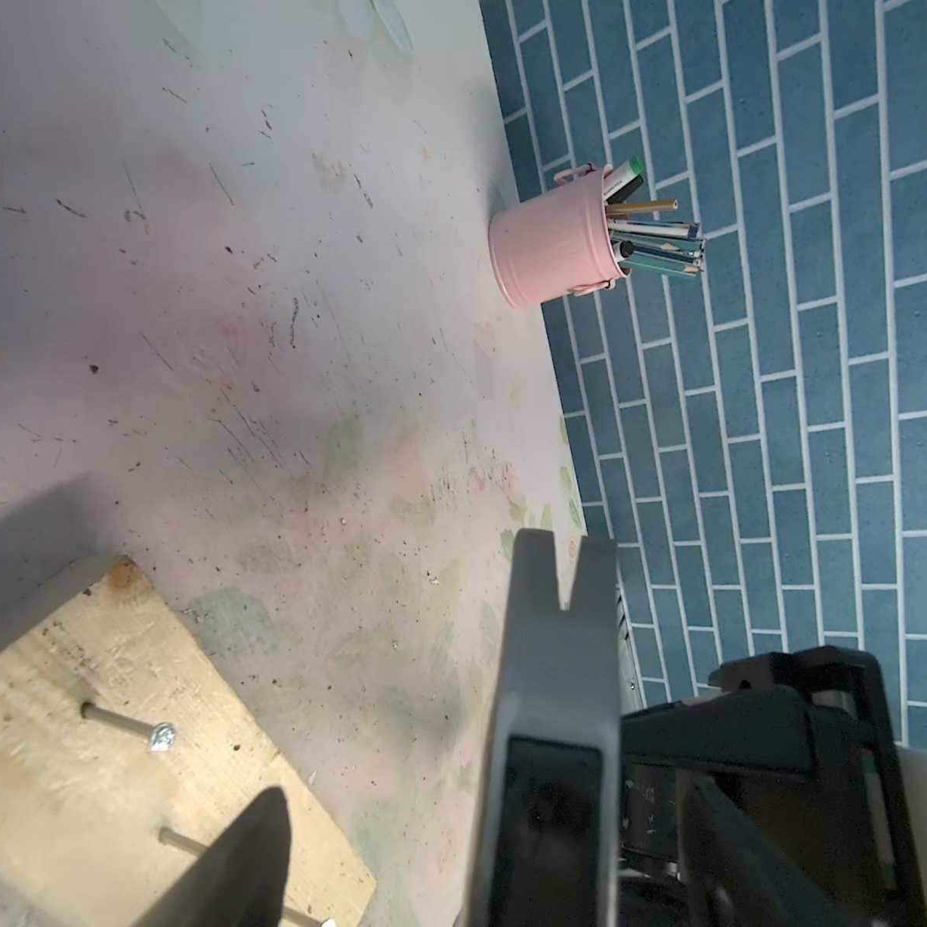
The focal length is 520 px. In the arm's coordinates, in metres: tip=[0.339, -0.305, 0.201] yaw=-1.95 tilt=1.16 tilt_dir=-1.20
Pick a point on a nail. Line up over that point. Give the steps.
Nail: pixel (125, 721)
Where the gripper would land: (106, 717)
Error right in the image ≈ 0.005 m
Error up in the image ≈ -0.002 m
Image right, in the arm's axes = (cos(yaw), sin(yaw)) = (cos(-1.95), sin(-1.95)) = (-0.370, -0.929)
Image up, in the arm's axes = (-sin(yaw), cos(yaw)) = (0.929, -0.370)
Move = error right · image right + error up · image up = 0.005 · (-0.370, -0.929) + (-0.002) · (0.929, -0.370) = (-0.004, -0.004) m
Goal = tip + move = (0.339, -0.305) + (-0.004, -0.004) = (0.335, -0.309) m
Distance to move = √((-0.004)² + (-0.004)²) = 0.006 m
Lined up already (within 0.02 m)? 0.006 < 0.02, so yes
